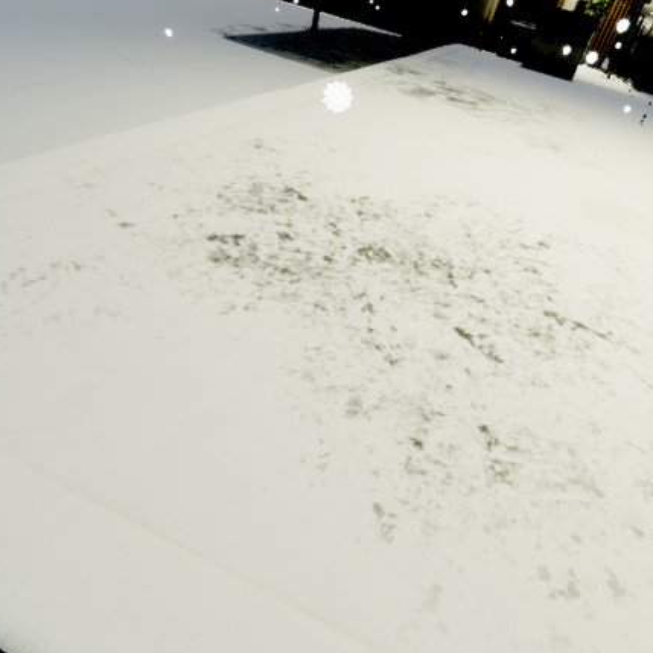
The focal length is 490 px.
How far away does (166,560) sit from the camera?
129cm

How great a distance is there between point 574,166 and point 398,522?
17.3 feet

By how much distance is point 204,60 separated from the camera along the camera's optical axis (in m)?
7.17

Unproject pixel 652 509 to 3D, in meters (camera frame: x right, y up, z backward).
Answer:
(1.21, -0.68, -1.75)

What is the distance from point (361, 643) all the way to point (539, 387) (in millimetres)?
1396

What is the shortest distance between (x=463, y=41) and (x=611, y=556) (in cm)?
1986

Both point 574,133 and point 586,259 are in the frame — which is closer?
point 586,259

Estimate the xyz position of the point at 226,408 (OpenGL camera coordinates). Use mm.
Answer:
(-360, -299, -1781)

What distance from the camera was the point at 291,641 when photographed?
1182 mm

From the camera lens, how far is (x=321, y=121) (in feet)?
16.1

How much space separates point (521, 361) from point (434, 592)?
128cm

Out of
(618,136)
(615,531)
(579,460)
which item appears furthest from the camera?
(618,136)

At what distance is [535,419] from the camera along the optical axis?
2015 mm

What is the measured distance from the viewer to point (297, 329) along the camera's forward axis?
221 cm

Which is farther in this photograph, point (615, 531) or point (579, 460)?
point (579, 460)

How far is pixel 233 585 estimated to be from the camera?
4.19ft

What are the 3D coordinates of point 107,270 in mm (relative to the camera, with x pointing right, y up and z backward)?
(-1002, 257, -2289)

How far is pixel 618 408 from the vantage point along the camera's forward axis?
2.17m

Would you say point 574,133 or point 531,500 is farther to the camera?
point 574,133

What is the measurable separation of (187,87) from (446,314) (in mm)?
4895

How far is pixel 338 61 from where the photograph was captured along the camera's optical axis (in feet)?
30.3

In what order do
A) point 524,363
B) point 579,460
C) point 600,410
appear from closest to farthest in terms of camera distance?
point 579,460 < point 600,410 < point 524,363

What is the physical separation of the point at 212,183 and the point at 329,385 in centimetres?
191
